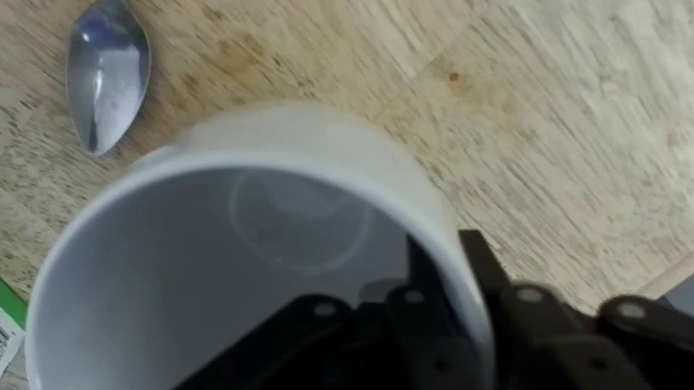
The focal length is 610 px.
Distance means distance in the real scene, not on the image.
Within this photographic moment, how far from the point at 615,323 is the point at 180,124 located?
15.3 cm

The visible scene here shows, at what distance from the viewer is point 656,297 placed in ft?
0.86

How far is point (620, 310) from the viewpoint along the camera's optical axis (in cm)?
12.2

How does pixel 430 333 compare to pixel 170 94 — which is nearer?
pixel 430 333

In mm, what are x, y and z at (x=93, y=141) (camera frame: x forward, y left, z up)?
(201, 84, 18)

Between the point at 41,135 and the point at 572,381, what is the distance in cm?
19.1

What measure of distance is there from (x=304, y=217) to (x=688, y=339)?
0.14 meters

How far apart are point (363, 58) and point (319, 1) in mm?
24

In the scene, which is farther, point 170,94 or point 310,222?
point 310,222

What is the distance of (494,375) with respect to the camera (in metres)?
0.13

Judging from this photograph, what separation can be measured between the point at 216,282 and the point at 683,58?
0.18 metres

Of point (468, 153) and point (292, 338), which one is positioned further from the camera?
point (468, 153)

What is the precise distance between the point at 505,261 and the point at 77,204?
167 millimetres

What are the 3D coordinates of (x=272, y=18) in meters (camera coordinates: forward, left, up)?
(0.198, 0.024, 0.057)

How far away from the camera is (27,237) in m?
0.23

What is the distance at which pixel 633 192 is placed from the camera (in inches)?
9.32

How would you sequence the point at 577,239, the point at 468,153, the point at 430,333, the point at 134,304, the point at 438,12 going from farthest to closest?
the point at 577,239 → the point at 468,153 → the point at 438,12 → the point at 134,304 → the point at 430,333

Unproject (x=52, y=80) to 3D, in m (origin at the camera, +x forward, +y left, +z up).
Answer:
(0.203, 0.099, 0.039)

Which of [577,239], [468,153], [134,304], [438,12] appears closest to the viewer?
[134,304]

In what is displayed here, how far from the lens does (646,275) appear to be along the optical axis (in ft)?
0.84

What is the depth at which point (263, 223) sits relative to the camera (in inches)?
8.97

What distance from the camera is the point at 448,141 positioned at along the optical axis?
8.75 inches

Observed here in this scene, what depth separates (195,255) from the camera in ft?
0.67
